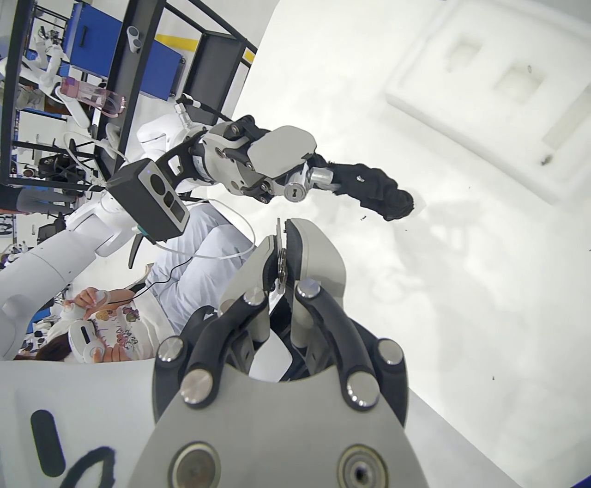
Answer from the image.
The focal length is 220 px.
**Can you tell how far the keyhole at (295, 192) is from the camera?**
Approx. 0.173m

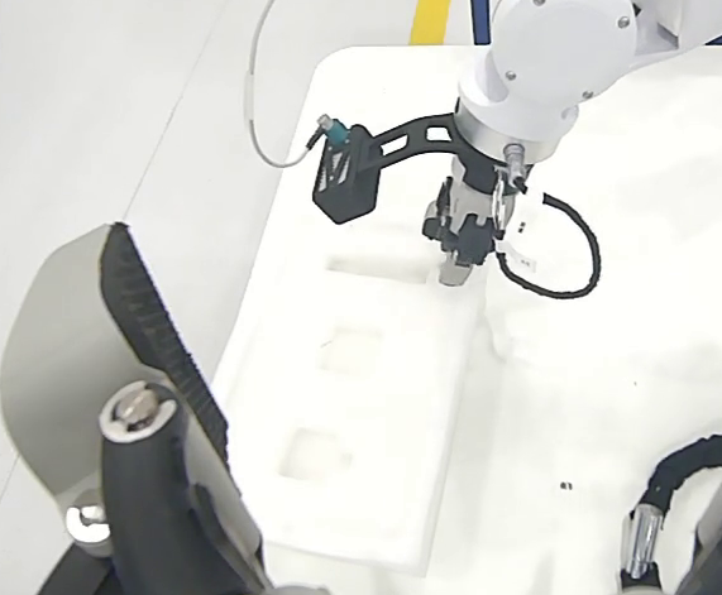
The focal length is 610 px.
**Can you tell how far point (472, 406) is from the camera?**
Approx. 0.514m

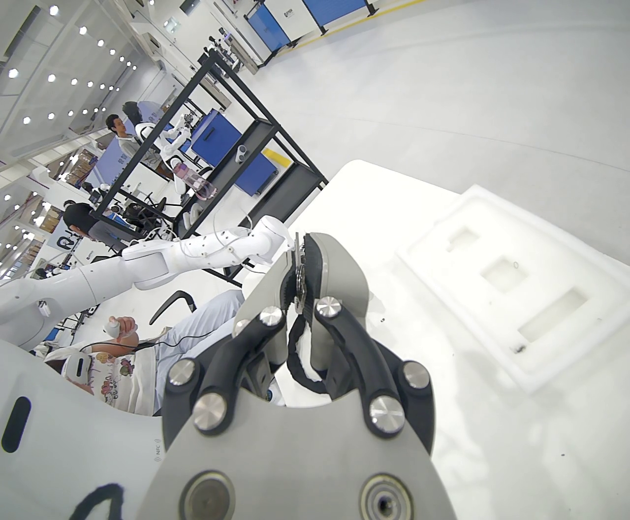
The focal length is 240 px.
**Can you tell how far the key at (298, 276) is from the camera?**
Approx. 0.120m

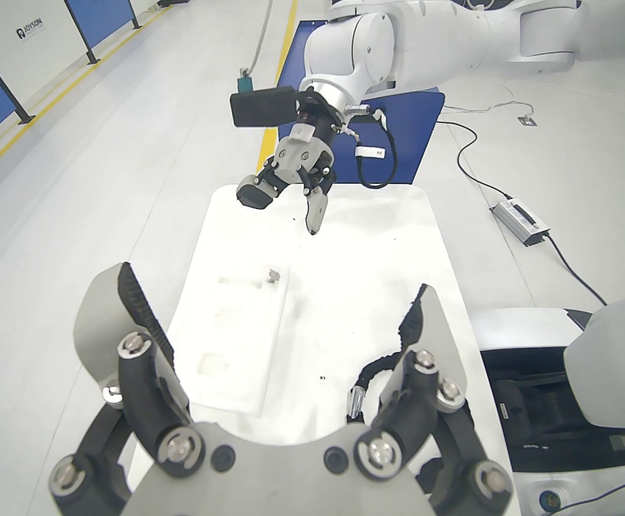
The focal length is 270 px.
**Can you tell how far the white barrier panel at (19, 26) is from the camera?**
Approx. 2.046m

